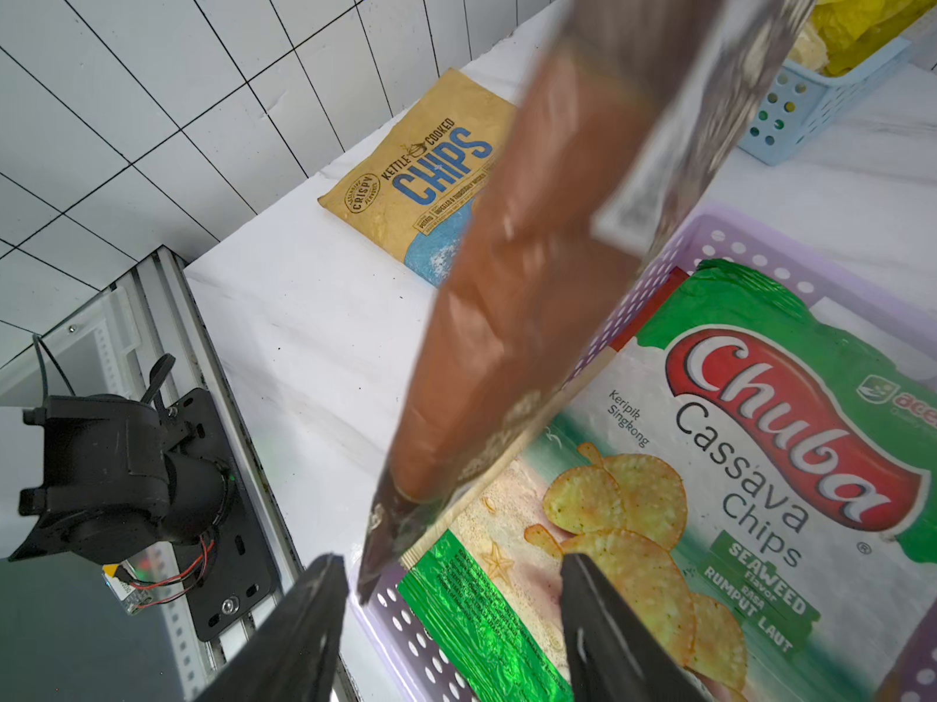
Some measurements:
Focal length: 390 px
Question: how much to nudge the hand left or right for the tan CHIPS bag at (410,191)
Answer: Left 0.047 metres.

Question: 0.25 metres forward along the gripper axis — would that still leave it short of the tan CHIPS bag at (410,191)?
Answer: Yes.

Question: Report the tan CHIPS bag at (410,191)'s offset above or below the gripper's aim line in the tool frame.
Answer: Up 0.045 metres.

